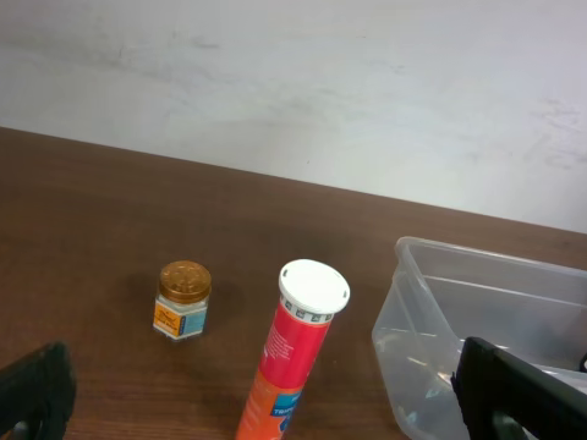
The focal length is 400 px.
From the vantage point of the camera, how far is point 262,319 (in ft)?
1.172

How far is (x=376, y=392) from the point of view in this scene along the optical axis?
320mm

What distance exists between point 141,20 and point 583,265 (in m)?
0.748

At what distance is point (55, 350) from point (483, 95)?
0.669 metres

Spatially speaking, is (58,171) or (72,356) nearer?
(72,356)

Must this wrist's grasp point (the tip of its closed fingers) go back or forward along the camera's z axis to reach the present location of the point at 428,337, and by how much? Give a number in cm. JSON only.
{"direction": "forward", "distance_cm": 17.2}

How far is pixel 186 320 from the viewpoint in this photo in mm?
299

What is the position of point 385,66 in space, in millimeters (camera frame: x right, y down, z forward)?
(131, -220, 577)

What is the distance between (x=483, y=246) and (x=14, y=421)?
25.32 inches

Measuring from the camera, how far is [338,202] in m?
0.619

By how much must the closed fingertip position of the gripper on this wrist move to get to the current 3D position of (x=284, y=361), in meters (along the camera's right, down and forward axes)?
(0.002, 0.033, 0.093)

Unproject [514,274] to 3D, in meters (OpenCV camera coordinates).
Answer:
(0.191, 0.047, 0.355)

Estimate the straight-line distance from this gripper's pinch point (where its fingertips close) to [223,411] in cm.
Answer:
20.4

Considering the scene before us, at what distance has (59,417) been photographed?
3.37 inches

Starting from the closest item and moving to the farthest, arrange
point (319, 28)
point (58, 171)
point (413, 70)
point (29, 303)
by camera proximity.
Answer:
1. point (29, 303)
2. point (58, 171)
3. point (319, 28)
4. point (413, 70)

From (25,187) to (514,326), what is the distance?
0.536 m

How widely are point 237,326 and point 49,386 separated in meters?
0.266

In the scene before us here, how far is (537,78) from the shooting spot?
2.015ft

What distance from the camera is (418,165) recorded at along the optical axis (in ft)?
2.179

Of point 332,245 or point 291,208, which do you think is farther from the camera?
point 291,208

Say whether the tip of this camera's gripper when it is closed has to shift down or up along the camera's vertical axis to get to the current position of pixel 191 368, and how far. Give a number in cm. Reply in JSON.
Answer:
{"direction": "down", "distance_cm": 7.7}

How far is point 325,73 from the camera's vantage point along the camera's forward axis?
57.2 centimetres

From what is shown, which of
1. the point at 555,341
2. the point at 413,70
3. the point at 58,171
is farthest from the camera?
the point at 413,70

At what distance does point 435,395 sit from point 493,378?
20.4 centimetres

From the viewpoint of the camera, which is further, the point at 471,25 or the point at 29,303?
the point at 471,25

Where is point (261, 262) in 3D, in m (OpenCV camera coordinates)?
(-0.036, 0.046, 0.431)

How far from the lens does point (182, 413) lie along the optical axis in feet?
0.851
